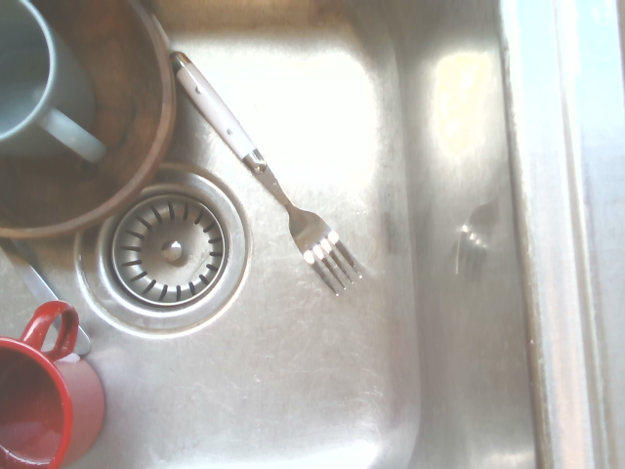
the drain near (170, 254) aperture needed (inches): 3.1
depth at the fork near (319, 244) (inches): 16.0
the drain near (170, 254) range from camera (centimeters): 41.4
